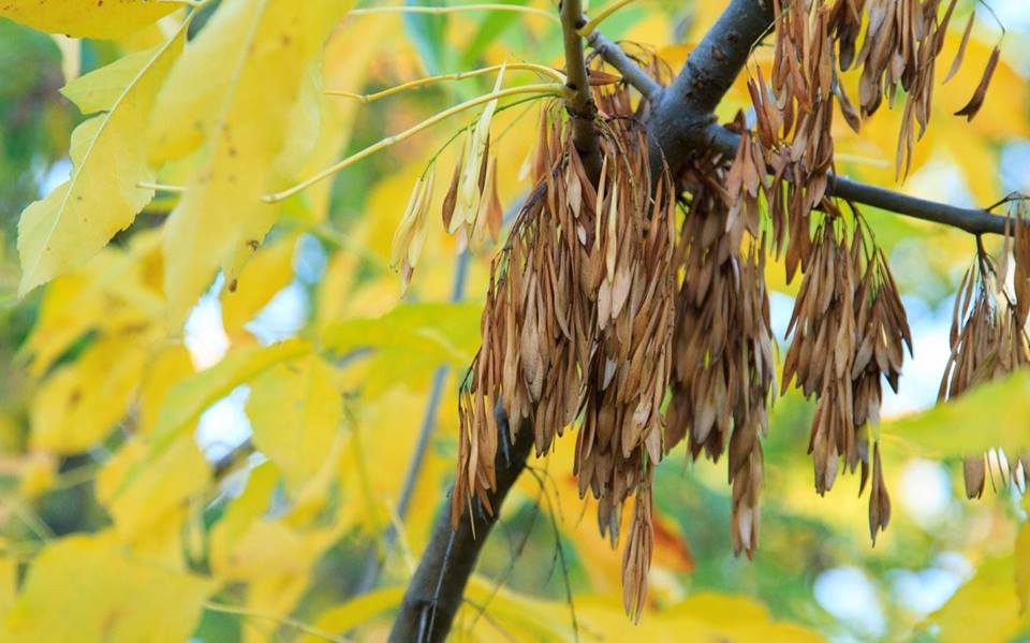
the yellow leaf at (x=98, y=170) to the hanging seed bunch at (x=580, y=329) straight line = 16.2 centimetres
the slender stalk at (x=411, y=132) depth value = 52.6 centimetres
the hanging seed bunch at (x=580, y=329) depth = 51.1 centimetres
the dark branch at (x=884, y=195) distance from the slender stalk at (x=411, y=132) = 15.5 centimetres
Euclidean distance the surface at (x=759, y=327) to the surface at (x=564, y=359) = 7.9 centimetres
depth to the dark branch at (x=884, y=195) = 54.5 centimetres
